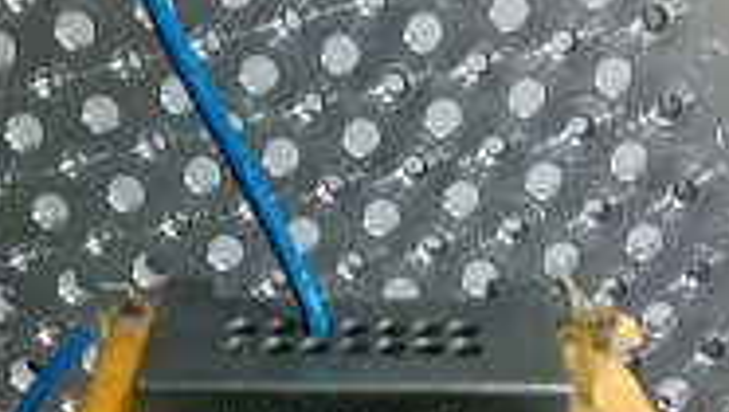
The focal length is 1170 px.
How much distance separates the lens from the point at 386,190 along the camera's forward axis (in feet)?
0.94

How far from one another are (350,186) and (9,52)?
0.09 meters

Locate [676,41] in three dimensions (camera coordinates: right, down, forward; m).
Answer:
(0.071, -0.037, 0.272)

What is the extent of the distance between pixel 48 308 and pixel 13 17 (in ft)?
0.24

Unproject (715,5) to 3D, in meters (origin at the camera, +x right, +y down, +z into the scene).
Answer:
(0.079, -0.045, 0.270)

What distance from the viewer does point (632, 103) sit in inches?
10.87

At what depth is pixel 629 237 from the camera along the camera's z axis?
28.3 centimetres

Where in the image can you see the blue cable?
(197,80)

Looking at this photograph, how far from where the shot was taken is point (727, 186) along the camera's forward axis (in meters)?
0.28

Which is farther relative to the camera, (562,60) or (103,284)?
(103,284)

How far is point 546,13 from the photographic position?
10.77 inches

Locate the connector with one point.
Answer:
(346, 366)

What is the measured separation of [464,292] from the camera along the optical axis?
0.953 feet

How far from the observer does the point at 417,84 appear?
10.99 inches

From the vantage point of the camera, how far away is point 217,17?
280 millimetres

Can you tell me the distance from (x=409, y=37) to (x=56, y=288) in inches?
4.30
